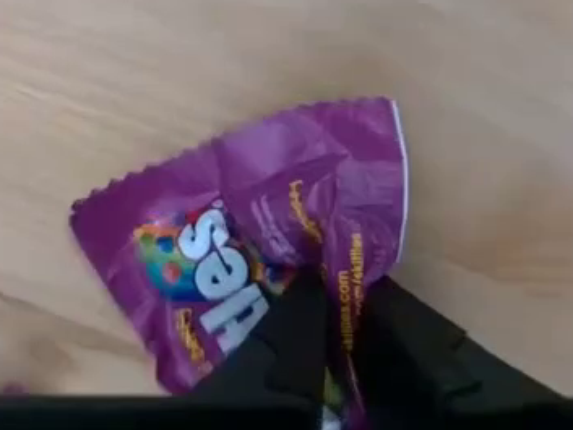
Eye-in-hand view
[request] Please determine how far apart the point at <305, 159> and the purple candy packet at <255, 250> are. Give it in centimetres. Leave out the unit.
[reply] 2.1
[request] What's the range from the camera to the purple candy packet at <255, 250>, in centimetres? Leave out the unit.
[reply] 10.8
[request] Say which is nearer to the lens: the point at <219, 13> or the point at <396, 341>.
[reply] point at <396, 341>
